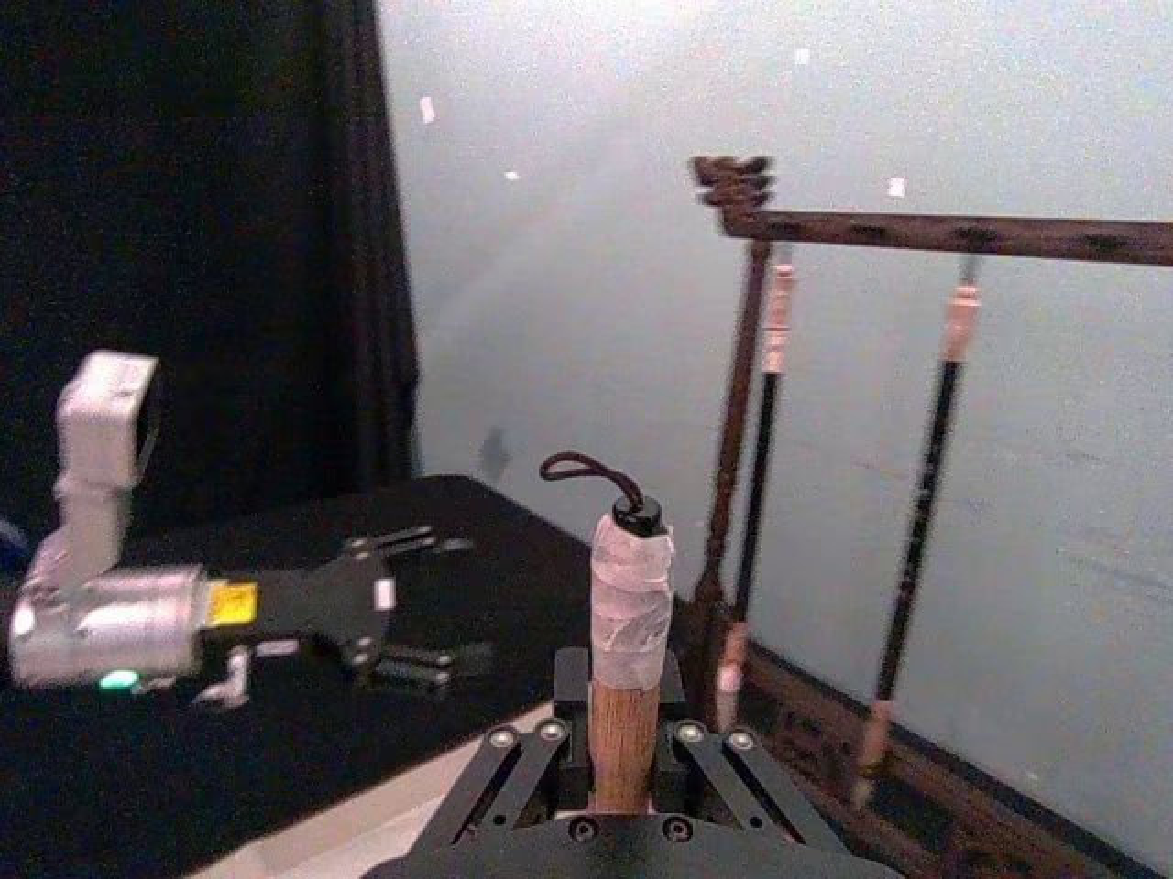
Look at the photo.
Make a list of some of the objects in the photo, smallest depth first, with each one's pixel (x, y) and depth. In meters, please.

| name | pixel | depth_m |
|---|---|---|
| dark wooden brush rack | [931, 813] | 0.370 |
| black curtain | [204, 187] | 0.862 |

